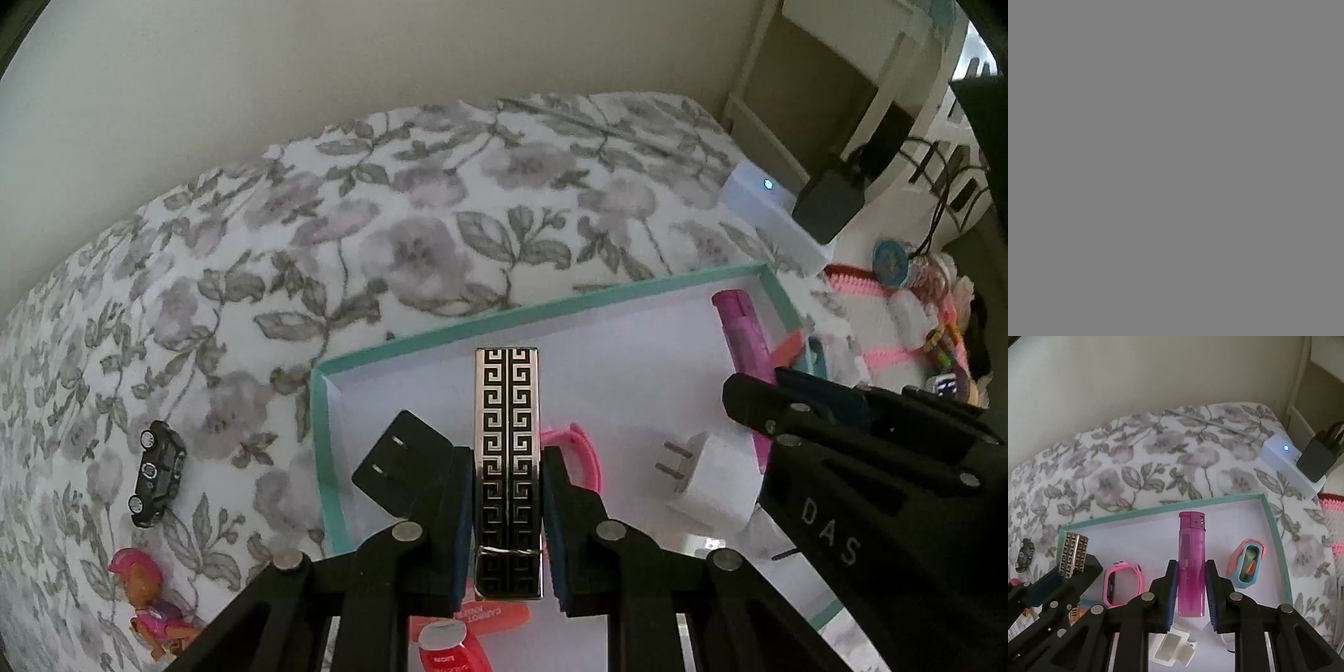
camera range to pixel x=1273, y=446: 22.0 cm
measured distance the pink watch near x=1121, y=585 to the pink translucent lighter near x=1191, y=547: 12.9 cm
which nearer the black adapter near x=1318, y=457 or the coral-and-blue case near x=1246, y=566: The coral-and-blue case
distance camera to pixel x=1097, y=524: 21.6 cm
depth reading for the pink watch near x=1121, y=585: 18.8 cm
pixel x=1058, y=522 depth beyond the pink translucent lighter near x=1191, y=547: 13.5 cm
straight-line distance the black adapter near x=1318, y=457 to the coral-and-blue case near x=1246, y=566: 16.9 cm
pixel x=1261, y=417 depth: 29.9 cm
